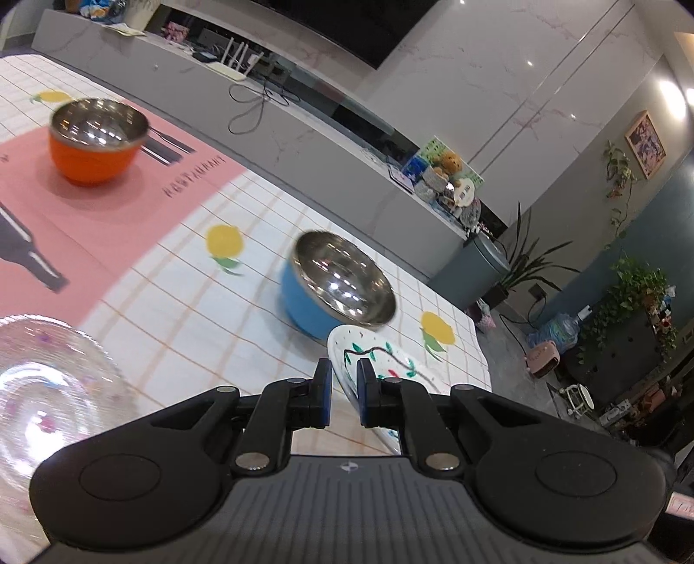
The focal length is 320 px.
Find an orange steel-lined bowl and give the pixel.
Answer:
(95, 139)

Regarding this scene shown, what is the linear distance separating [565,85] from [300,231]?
1809 millimetres

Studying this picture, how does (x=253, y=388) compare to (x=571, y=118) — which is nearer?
(x=253, y=388)

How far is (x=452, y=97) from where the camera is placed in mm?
1380

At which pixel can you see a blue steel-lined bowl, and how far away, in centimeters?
(336, 286), 35.4 centimeters

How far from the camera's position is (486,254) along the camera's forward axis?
1414 millimetres

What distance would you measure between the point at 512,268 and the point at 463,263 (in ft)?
1.55

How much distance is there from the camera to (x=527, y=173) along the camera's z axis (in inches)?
61.82

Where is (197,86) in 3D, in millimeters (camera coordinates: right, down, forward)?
(-703, -951, 1172)

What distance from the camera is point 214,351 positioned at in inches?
10.13

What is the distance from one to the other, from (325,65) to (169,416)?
1.72 metres

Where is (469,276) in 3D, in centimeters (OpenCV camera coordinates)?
(58.7, -6.3, 148.6)

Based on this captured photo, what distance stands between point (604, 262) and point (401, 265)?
1.62m

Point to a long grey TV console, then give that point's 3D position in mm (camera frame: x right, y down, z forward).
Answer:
[303, 143], at (-199, -665, 1359)

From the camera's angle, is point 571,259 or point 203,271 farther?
point 571,259

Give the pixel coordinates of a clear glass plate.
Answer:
(47, 390)

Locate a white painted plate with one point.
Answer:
(381, 364)

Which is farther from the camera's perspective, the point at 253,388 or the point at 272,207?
the point at 272,207

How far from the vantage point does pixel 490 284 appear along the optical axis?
147.1cm

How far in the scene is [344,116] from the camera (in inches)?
59.45

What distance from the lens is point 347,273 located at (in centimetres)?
36.1

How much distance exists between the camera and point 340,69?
1349 mm

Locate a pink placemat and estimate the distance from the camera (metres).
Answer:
[86,208], 0.248 metres
